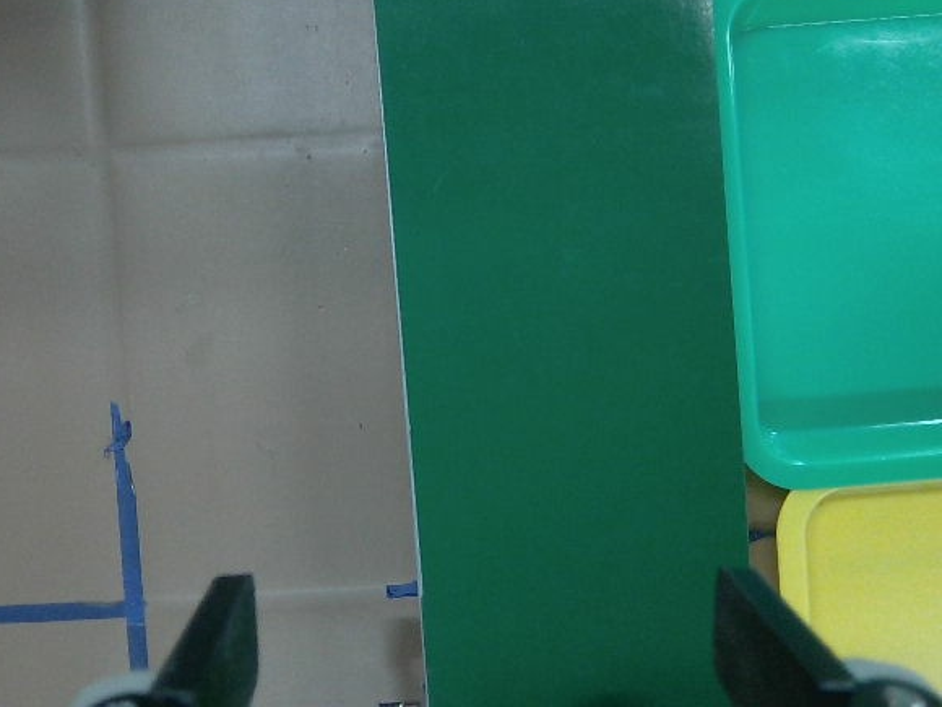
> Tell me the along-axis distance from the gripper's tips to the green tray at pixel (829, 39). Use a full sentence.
Ignoring sideways offset, the green tray is ahead of the fingertips along the approach axis by 25.4cm.
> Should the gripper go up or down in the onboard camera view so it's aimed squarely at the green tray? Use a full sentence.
For pointing at the green tray, the required shift in the wrist image is up.
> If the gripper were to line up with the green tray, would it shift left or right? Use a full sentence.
Aligning the TCP with the green tray requires a shift to the right.
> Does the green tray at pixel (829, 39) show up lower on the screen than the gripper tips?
No.
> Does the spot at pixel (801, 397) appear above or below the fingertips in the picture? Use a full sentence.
In the picture, the spot at pixel (801, 397) is above the fingertips.
